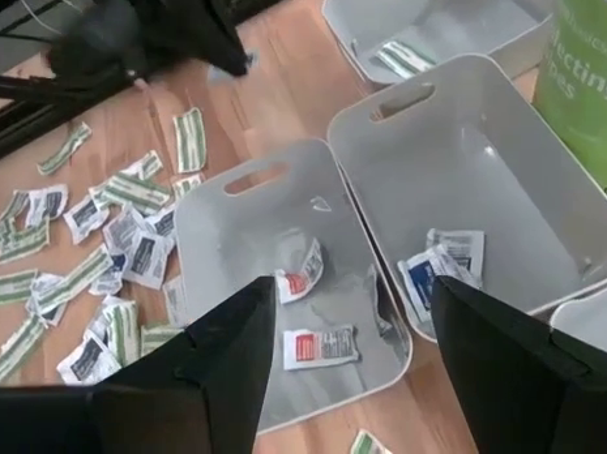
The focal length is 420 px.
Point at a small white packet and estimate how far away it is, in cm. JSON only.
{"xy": [325, 348], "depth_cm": 33.6}
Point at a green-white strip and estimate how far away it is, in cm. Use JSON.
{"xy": [81, 133], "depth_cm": 54.4}
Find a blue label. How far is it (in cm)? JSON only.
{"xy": [420, 272], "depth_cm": 32.7}
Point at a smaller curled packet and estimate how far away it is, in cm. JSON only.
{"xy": [295, 283], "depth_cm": 36.6}
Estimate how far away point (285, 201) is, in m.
0.388
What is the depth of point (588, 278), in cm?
29.1
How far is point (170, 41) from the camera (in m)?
0.282
